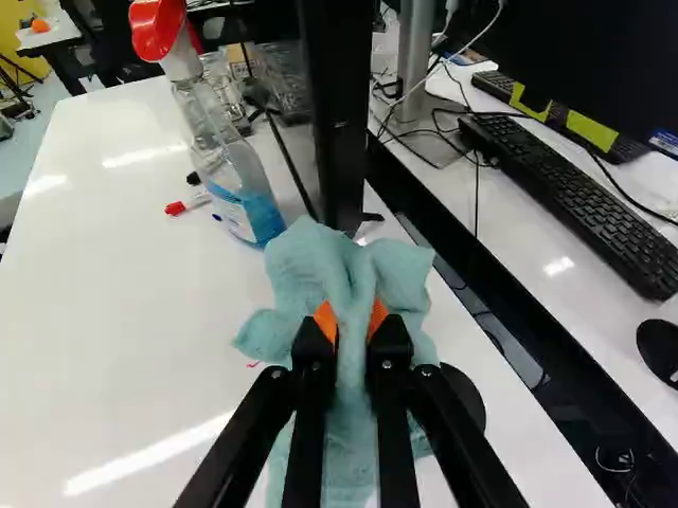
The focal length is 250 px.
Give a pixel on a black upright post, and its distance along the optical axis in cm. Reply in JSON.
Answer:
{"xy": [334, 116], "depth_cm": 17.6}

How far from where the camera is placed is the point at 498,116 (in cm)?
52.4

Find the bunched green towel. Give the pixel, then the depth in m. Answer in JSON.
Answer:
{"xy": [350, 275], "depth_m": 0.141}

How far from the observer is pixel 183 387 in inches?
10.87

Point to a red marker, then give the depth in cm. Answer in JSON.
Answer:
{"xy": [186, 204], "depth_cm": 42.1}

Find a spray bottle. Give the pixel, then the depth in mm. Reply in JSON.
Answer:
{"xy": [234, 180], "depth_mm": 283}

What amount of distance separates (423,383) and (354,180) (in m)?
0.189

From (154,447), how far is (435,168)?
558 millimetres

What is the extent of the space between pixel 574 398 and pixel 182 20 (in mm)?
569

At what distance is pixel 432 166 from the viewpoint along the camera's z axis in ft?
1.572

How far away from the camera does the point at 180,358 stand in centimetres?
29.3

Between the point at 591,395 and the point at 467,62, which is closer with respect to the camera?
the point at 591,395

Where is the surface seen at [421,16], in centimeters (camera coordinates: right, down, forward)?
(11.6, -40.0, 40.0)

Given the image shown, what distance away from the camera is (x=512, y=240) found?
383 mm

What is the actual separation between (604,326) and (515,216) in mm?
192

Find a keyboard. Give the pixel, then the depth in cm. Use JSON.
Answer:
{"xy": [576, 200], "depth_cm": 38.8}

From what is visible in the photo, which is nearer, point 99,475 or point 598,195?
point 99,475

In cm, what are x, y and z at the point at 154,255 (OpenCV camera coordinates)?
(-28.9, -1.2, 37.2)

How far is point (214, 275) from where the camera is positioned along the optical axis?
35.5cm

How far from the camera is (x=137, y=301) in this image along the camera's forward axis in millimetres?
333

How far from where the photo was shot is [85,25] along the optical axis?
80.5 centimetres

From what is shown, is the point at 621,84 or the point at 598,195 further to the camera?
the point at 598,195
